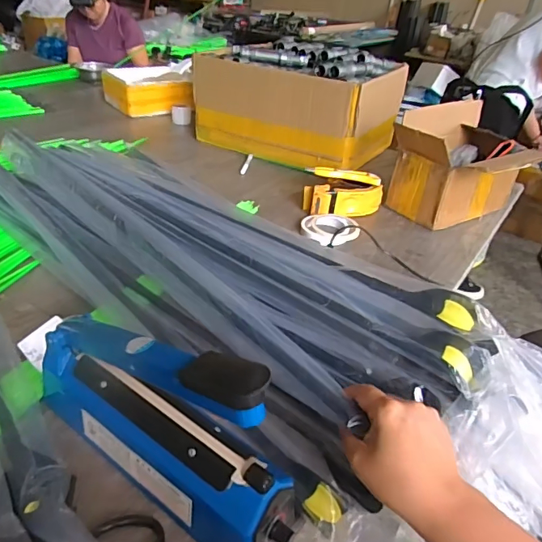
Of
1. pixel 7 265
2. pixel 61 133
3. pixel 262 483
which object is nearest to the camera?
pixel 262 483

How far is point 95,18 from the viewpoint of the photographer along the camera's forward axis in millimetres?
2045

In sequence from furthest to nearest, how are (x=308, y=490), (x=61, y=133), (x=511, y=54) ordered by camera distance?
(x=511, y=54)
(x=61, y=133)
(x=308, y=490)

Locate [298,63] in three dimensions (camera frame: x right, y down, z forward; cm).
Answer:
(6.6, -50.8, 114.3)

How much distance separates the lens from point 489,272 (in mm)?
2026

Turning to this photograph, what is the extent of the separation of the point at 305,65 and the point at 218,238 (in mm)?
703

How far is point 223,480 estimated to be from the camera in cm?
38.0

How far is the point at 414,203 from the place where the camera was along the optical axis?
3.062 feet

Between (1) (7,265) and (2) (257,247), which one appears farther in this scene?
(1) (7,265)

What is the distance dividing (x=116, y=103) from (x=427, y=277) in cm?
112.0

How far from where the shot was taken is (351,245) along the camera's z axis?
34.37 inches

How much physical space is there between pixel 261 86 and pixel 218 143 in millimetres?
193

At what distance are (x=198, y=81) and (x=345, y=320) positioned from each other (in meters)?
0.891

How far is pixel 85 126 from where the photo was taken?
53.61 inches

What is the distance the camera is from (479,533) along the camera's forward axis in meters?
0.316

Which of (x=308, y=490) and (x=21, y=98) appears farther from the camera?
(x=21, y=98)

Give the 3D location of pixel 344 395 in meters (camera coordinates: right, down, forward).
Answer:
(0.066, 0.113, 0.421)

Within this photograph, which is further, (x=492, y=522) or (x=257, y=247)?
(x=257, y=247)

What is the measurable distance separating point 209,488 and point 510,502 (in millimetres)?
293

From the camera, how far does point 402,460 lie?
0.352 meters

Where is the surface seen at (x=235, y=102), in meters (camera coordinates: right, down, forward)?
(-0.088, -0.415, 1.147)

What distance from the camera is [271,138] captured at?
113.9cm

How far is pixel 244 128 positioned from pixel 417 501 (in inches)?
39.05
